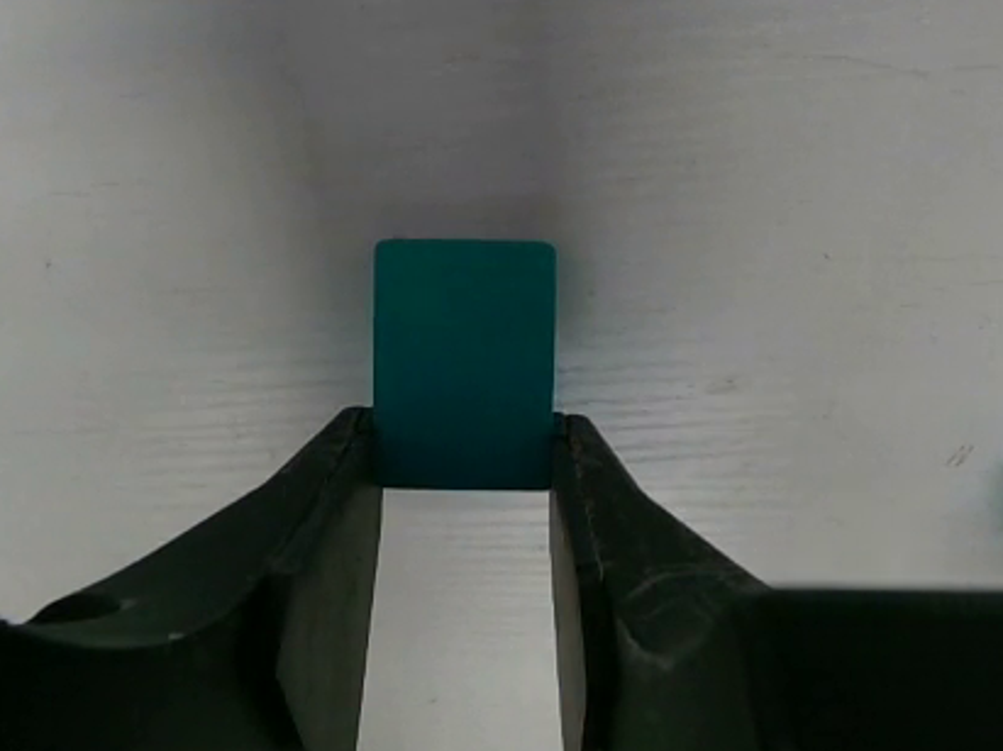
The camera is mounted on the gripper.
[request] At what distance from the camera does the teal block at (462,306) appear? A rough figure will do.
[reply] 128 mm
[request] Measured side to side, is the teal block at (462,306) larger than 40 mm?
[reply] no
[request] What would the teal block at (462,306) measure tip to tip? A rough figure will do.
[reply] 35 mm
